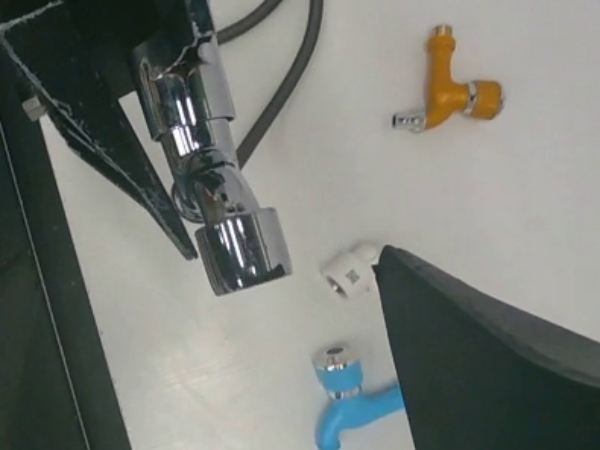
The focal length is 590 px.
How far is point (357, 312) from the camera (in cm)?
55.6
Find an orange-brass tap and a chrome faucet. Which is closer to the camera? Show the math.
Orange-brass tap: at (479, 99), depth ≈ 56.8 cm
Chrome faucet: at (183, 84), depth ≈ 19.8 cm
Depths: 19.8 < 56.8
Answer: chrome faucet
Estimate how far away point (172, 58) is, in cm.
20.2
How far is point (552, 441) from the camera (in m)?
0.072
